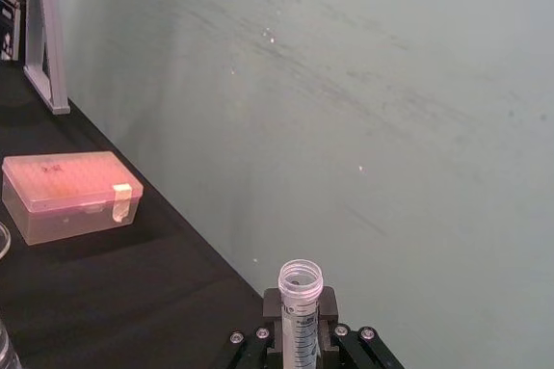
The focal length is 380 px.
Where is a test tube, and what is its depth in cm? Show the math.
Pixel: (301, 281)
Opposite edges: (282, 317), (317, 317)
Span in the image = 317 - 282 = 35 px
True span ~ 1.3 cm
Distance from the camera = focal length * true span / span in the image = 380 * 1.3 / 35 = 14.1 cm
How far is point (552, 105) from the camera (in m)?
0.52
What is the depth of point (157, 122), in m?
1.08
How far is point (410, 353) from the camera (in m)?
0.70
